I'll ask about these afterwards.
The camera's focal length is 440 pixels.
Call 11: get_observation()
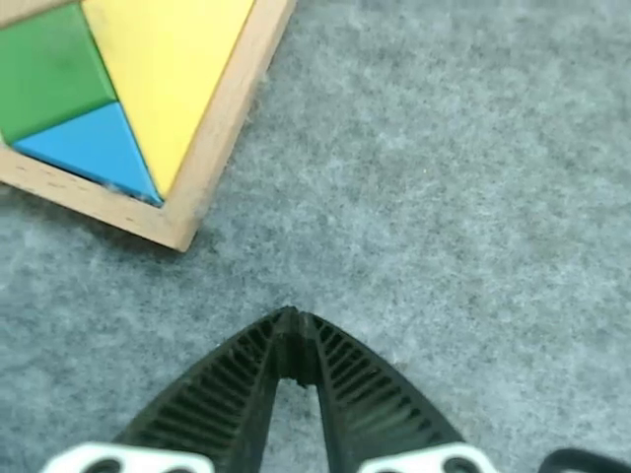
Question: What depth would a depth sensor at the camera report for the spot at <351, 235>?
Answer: 140 millimeters

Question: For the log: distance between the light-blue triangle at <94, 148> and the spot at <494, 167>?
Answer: 123 millimeters

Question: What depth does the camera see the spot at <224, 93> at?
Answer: 137 millimeters

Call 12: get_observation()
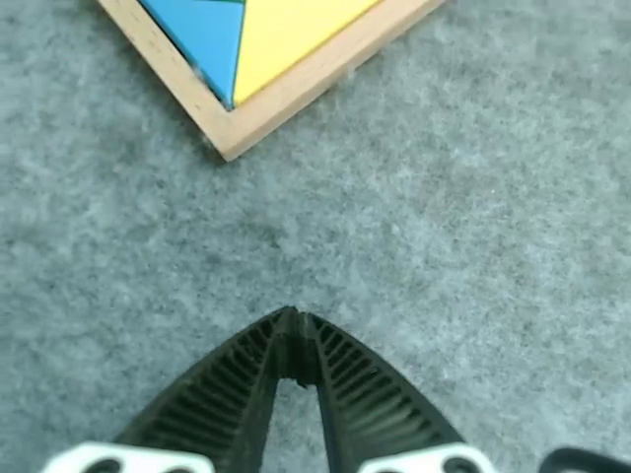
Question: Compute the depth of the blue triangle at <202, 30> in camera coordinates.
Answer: 136 millimeters

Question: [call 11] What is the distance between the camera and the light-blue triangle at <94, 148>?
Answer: 130 millimeters

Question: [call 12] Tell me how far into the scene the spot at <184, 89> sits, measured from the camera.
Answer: 134 millimeters

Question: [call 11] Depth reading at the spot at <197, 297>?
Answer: 134 millimeters

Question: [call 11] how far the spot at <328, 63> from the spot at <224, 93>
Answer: 36 millimeters

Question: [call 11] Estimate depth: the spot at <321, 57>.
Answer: 147 millimeters

